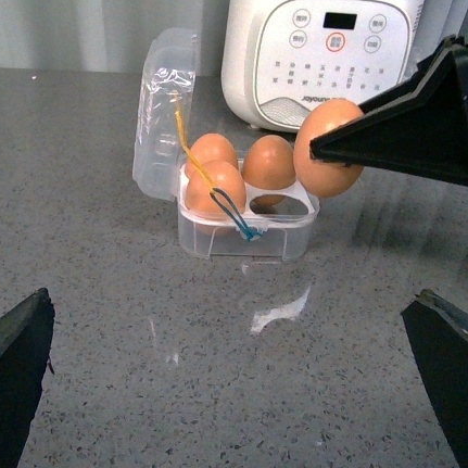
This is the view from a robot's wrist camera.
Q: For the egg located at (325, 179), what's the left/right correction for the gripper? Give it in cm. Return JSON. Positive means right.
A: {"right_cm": 7.1}
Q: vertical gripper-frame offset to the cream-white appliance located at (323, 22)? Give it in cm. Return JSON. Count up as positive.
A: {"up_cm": 2.2}
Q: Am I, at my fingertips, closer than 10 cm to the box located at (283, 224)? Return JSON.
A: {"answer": false}
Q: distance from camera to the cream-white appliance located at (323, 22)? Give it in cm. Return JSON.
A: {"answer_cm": 41.8}
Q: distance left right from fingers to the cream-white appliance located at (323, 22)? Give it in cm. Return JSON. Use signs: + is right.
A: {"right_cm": 12.0}
